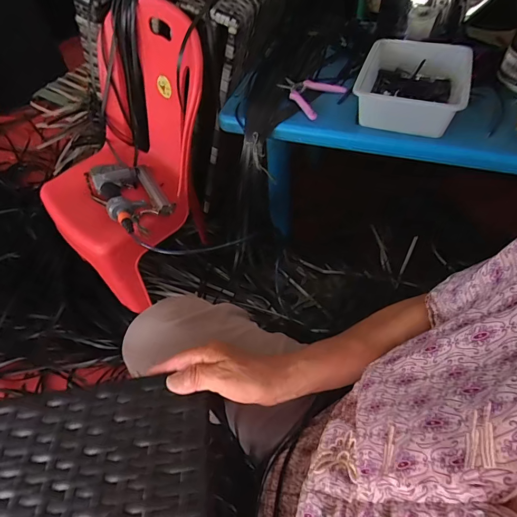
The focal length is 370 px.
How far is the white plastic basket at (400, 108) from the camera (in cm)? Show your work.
Edge pixels: (352, 88), (470, 88)
True size: about 24.8 cm
Size in pixels = 470 - 352 = 118 px
Distance from the camera = focal length * true size / size in pixels = 370 * 24.8 / 118 = 77.8 cm
